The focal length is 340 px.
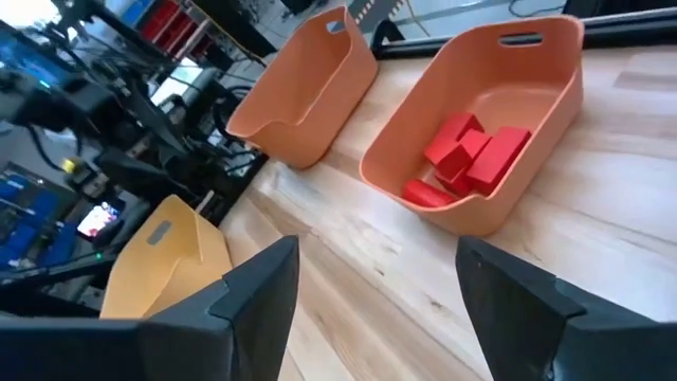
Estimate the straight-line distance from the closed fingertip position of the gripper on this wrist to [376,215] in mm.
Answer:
315

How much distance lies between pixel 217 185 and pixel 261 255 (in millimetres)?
672

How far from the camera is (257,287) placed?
0.07 metres

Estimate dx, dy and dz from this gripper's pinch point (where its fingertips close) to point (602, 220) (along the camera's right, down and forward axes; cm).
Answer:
(18.6, 0.3, 14.7)

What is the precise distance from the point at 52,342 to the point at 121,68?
2.784ft

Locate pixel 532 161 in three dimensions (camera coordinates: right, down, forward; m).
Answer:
(0.162, -0.027, 0.292)

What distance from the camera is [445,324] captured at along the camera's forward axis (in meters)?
0.29

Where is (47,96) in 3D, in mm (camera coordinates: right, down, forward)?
(-385, -125, 440)

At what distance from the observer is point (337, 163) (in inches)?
21.30

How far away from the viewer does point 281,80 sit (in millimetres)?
668

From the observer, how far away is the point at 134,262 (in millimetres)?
641

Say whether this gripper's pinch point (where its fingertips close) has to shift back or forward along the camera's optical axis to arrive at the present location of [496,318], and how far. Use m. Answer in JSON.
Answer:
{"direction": "back", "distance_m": 0.027}

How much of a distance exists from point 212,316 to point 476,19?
241.5 centimetres

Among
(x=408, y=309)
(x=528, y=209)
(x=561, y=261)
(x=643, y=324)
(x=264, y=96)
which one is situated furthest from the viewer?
(x=264, y=96)

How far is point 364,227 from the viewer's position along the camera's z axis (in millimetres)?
426

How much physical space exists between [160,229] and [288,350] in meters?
0.39

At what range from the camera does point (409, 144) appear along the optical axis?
38.5 centimetres

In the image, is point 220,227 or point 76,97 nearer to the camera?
point 76,97

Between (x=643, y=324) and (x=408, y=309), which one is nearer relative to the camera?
(x=643, y=324)

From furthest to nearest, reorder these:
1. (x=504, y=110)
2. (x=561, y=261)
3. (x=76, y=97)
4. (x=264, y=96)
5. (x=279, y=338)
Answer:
(x=264, y=96)
(x=76, y=97)
(x=504, y=110)
(x=561, y=261)
(x=279, y=338)

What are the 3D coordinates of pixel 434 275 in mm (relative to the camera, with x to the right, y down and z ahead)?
(87, 79, 326)

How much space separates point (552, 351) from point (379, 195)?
37.8cm

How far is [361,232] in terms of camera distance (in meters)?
0.42

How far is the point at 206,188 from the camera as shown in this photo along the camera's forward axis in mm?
751

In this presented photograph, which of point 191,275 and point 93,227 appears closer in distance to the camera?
point 191,275

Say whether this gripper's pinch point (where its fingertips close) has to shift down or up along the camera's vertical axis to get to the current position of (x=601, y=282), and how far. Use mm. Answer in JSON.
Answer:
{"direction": "down", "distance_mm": 44}

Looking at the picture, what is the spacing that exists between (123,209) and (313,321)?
3.033 feet
